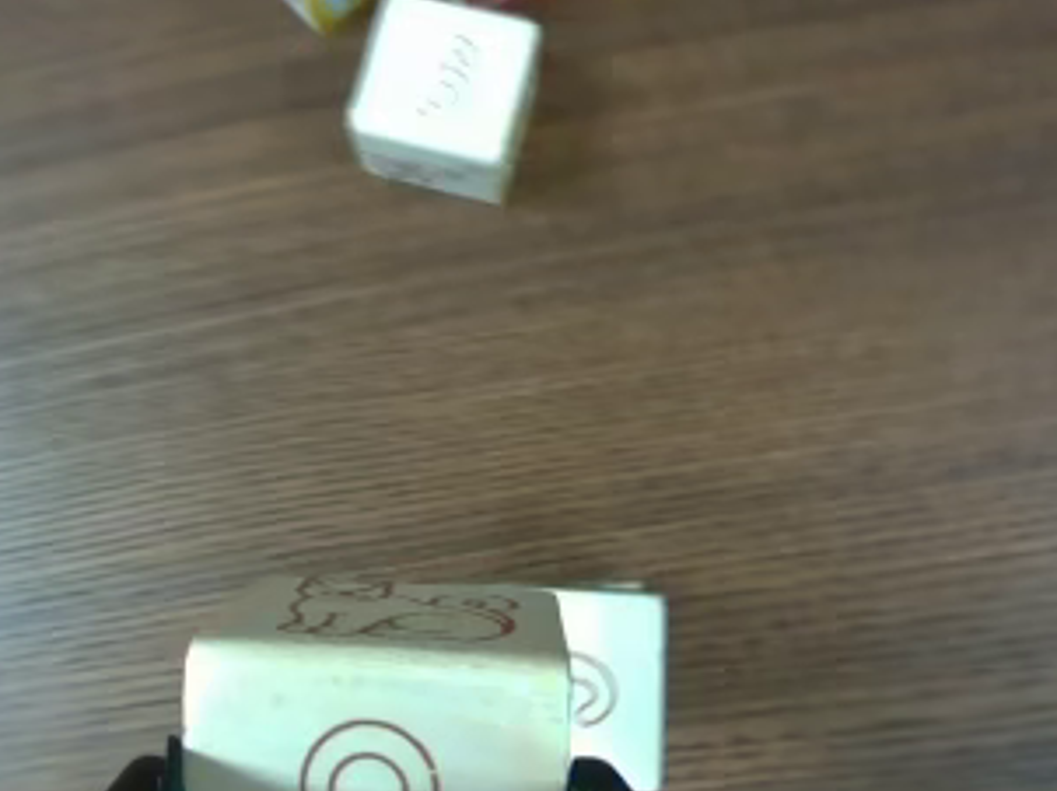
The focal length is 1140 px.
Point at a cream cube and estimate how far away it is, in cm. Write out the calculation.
Position in the image: (446, 82)
Edges: (361, 75), (527, 116)
Span in pixels = √((527 - 361)² + (116 - 75)²) = 171 px
Real span ≈ 3.3 cm
Distance from the camera = focal length × real span / span in pixels = 1140 × 3.3 / 171 = 22.0 cm
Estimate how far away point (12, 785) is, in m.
0.241
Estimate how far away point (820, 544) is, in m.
0.229
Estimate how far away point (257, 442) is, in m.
0.246
